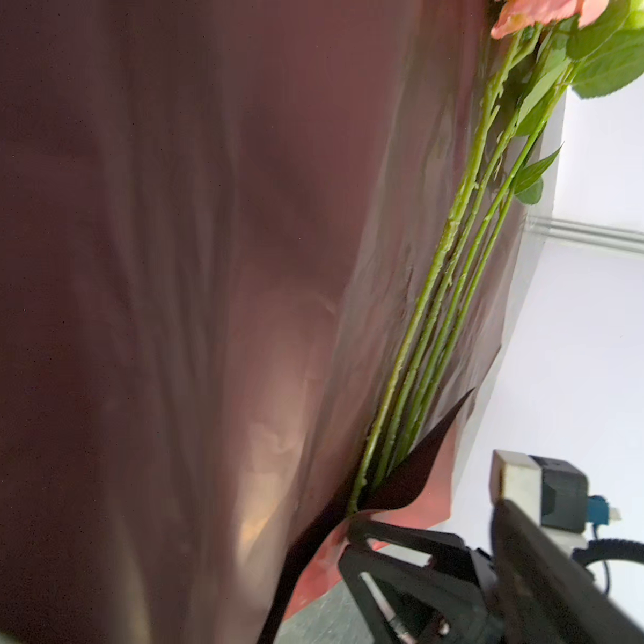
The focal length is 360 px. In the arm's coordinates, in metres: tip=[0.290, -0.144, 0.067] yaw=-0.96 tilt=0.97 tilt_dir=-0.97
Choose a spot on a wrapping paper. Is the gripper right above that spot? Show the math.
Wrapping paper: pixel (16, 448)
Where the gripper would land: (205, 437)
Gap right in the image ~ -0.042 m
Gap up in the image ~ 0.029 m (measured parallel to the ground, though from here the point appears below the landing spot)
Image right, in the arm's axes = (cos(yaw), sin(yaw)) = (cos(-0.96), sin(-0.96)) = (0.574, -0.819)
Image up, in the arm's axes = (-sin(yaw), cos(yaw)) = (0.819, 0.574)
Move = gap right * image right + gap up * image up = -0.042 * (0.574, -0.819) + 0.029 * (0.819, 0.574) = (0.000, 0.051) m
Goal = tip + move = (0.290, -0.144) + (0.000, 0.051) = (0.290, -0.093) m
Length of the move = sqrt(0.000**2 + 0.051**2) = 0.051 m
Lined up (within 0.02 m)? 0.051 >= 0.02, so no
